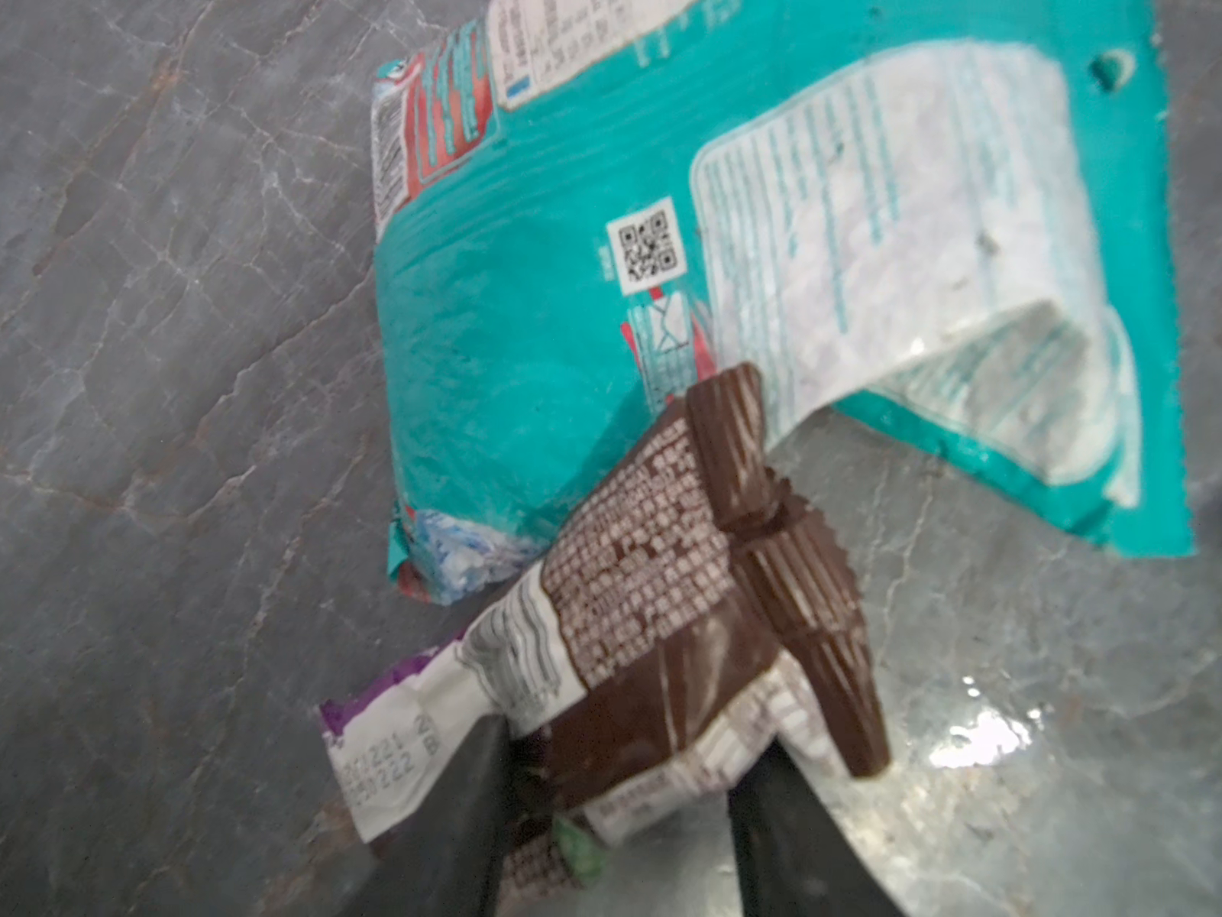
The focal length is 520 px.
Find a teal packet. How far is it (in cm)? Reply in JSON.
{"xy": [857, 196], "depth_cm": 7.5}
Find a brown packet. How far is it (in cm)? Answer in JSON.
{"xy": [674, 641], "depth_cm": 7.1}
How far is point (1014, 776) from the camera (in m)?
0.11
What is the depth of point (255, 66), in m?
0.16
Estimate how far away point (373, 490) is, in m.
0.14
